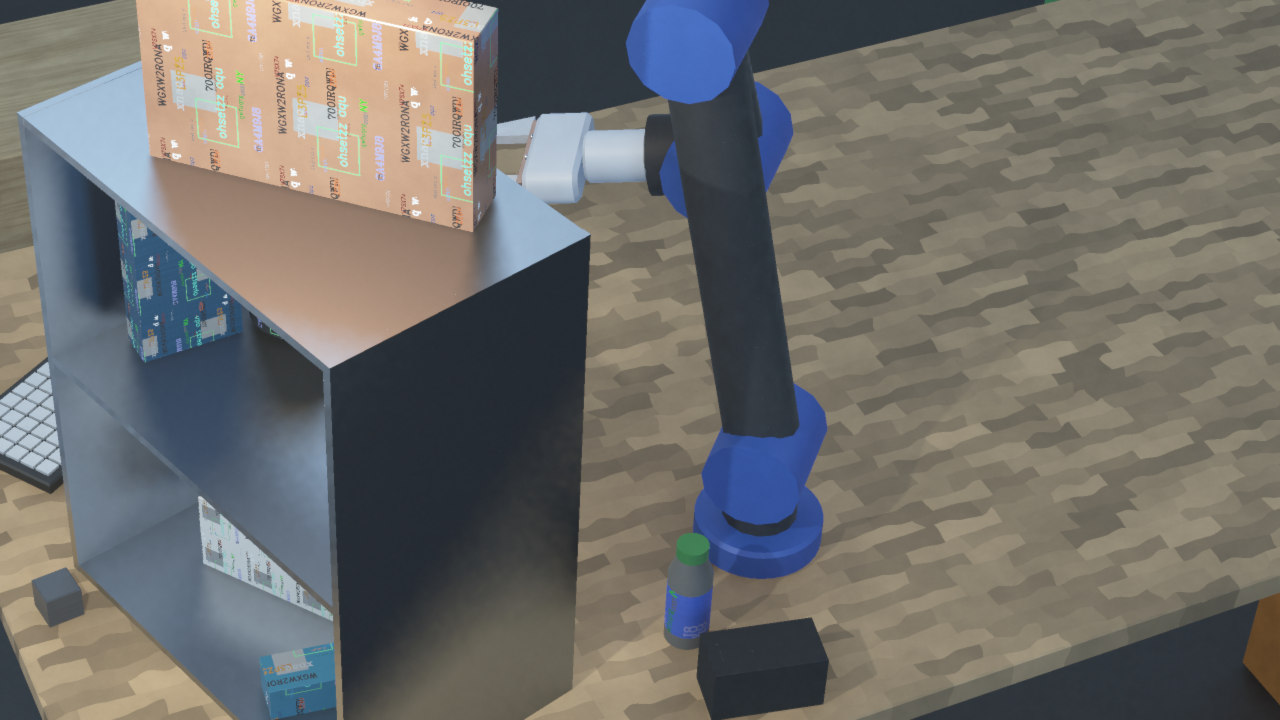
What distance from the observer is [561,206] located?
3.05 metres

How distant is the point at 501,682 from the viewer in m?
2.40

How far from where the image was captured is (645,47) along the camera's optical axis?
2277 mm

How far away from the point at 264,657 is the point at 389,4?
67.1cm

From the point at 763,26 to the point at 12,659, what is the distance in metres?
1.90

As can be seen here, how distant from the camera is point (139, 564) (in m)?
2.58

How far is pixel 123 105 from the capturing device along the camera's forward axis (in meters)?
2.26

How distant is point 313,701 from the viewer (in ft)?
7.99

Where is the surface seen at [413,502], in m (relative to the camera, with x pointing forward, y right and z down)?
(2.173, -0.181, 0.114)

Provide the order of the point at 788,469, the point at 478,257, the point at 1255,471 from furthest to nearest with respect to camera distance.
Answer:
1. the point at 1255,471
2. the point at 788,469
3. the point at 478,257

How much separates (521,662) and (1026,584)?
1.729 ft

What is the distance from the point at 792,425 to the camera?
2.54 metres

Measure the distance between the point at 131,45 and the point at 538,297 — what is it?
7.533ft

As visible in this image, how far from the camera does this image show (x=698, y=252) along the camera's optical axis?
7.954 feet

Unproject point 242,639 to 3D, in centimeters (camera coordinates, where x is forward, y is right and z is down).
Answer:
(250.9, -36.7, 25.8)

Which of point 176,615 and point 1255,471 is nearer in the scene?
point 176,615

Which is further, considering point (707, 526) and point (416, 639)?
point (707, 526)
